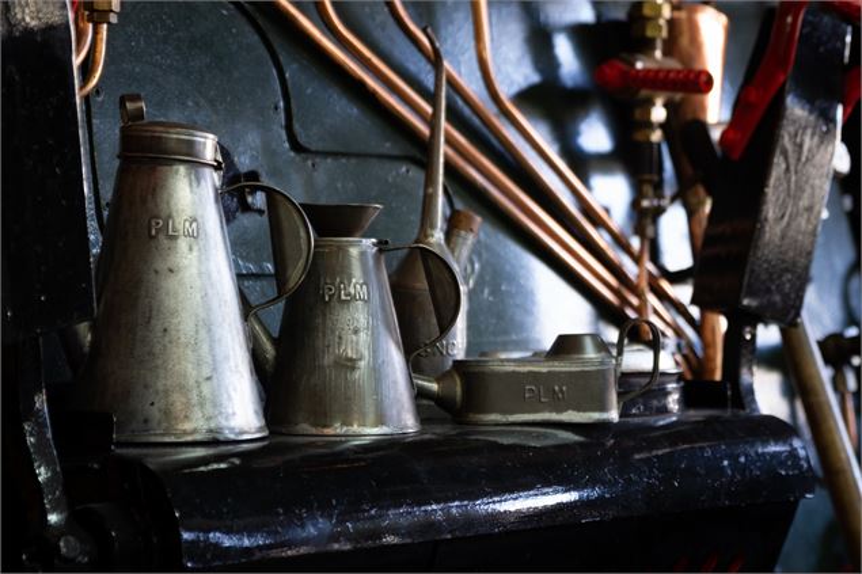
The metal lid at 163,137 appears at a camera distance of 1.9 m.
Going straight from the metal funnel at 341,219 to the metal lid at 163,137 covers 0.2 m.
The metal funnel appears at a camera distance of 2.1 m.
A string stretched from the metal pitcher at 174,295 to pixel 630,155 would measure 1.2 m.
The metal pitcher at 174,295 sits 1.9 m from the camera.
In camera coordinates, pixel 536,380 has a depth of 2.1 m.
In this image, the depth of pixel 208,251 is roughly 1.9 m.
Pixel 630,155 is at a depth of 3.0 m.
